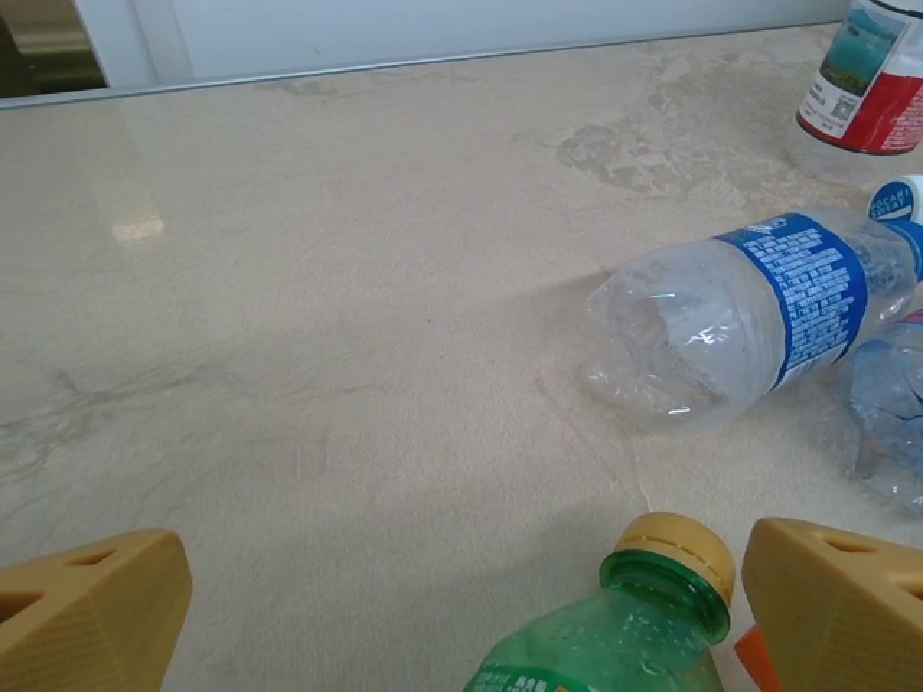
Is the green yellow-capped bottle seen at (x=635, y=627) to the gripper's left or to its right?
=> right
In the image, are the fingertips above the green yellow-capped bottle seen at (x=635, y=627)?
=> yes
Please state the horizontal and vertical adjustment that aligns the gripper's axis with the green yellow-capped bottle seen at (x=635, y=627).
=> right by 3.8 cm, down by 3.7 cm
